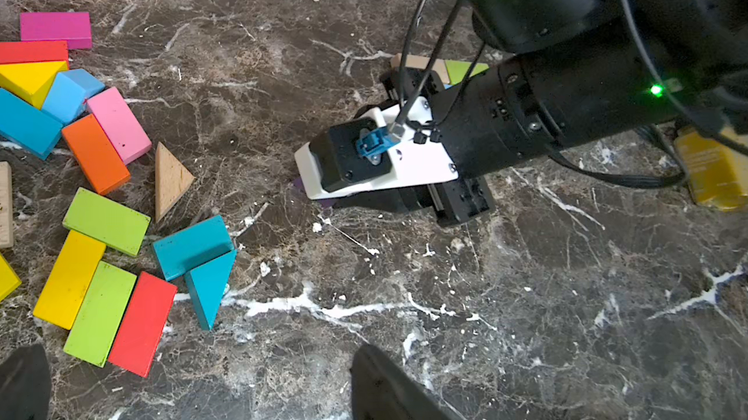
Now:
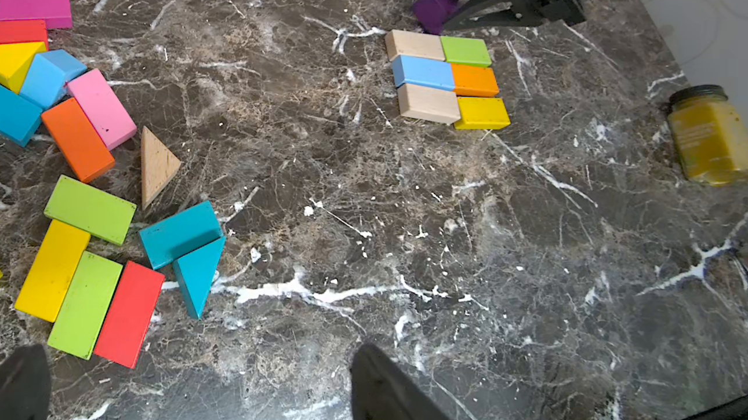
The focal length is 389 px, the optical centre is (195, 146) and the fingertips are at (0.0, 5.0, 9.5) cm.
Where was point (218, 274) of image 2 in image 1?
[228, 287]
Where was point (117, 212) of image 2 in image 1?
[132, 224]
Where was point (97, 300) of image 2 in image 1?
[112, 309]
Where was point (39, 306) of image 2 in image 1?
[55, 313]
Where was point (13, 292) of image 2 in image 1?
[31, 299]
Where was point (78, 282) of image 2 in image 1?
[94, 291]
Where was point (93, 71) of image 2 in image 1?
[111, 89]
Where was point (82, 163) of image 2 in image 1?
[99, 176]
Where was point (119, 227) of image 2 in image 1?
[133, 239]
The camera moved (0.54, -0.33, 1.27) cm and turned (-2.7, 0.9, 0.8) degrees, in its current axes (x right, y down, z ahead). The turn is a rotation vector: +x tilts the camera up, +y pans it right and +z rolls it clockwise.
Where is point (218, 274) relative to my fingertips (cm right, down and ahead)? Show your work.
In image 1: (228, 287)
Lens distortion: small
Corrected for the turn = (228, 287) rotated by (2.7, -0.9, -0.8) degrees = (223, 266)
Shift in y = 266 - 274 = -8 px, too small to triangulate
Depth ≈ 30.6 cm
Right of the camera ≈ 1.8 cm
Down from the camera ≈ 9.4 cm
From the fingertips = (right, down, depth) - fingertips = (1.8, 9.4, 30.6) - (0.0, 5.0, 9.5) = (1.8, 4.4, 21.1) cm
Would the fingertips close on that exact spot? no
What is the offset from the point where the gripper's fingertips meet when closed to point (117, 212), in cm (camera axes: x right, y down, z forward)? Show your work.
In image 1: (132, 224)
Lens distortion: small
Corrected for the turn = (132, 224) rotated by (2.7, -0.9, -0.8) degrees = (127, 206)
Shift in x = 127 - 117 = 10 px
Pixels from centre = 127 - 195 = -68 px
Depth = (focal length · move right - pixels from centre · move ahead) / shift = (389 · 0.54 - (-68) · 1.27) / 10 = (210.06 - (-86.36)) / 10 = 296.42 / 10 = 29.6 cm
Right of the camera ≈ -5.9 cm
Down from the camera ≈ 4.7 cm
From the fingertips = (right, down, depth) - fingertips = (-5.9, 4.7, 29.6) - (0.0, 5.0, 9.5) = (-5.9, -0.3, 20.1) cm
Would the fingertips close on that exact spot? no
